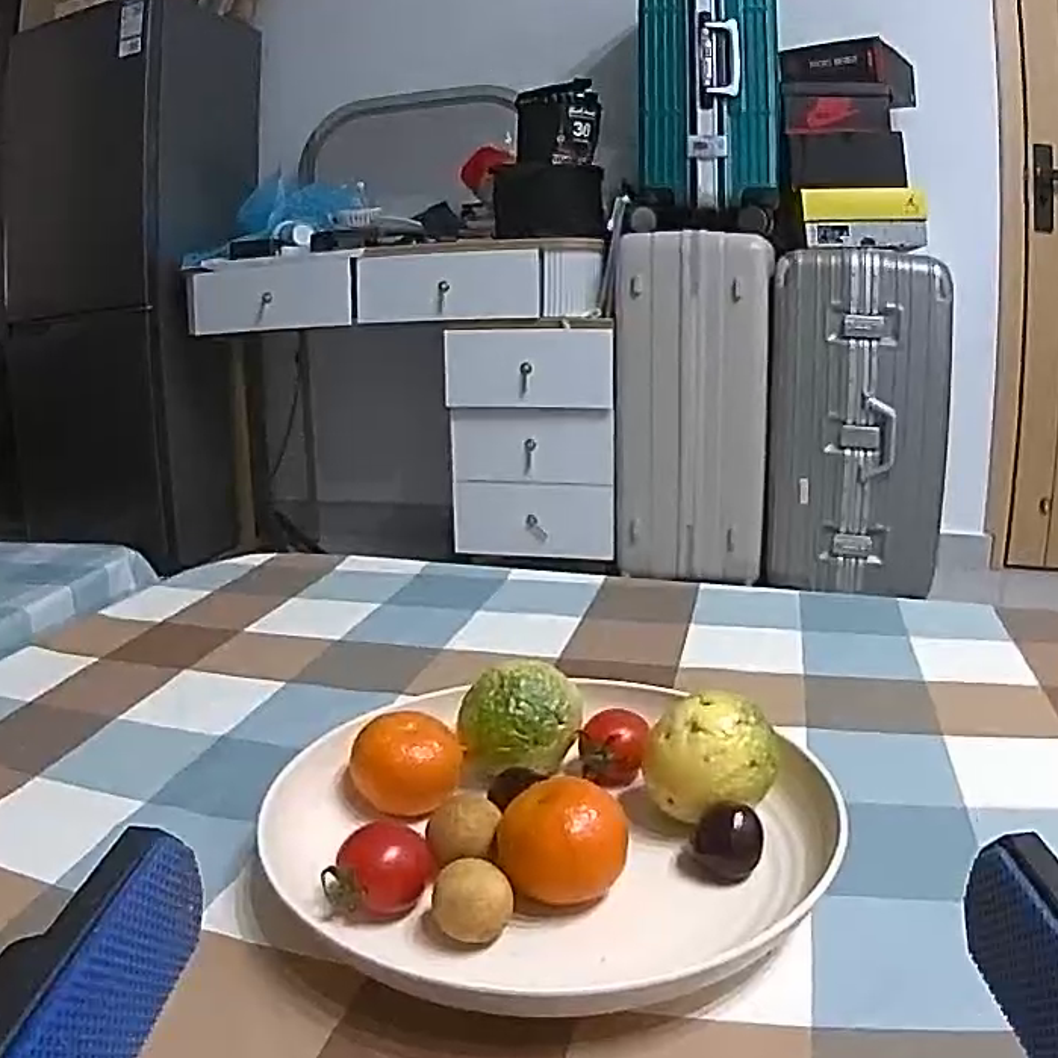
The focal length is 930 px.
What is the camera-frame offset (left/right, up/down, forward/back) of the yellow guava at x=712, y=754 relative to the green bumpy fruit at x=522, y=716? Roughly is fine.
67 millimeters right, then 8 millimeters down, then 36 millimeters back.

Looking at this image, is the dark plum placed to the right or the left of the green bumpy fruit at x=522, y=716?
Right.

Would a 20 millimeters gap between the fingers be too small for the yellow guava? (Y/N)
Y.

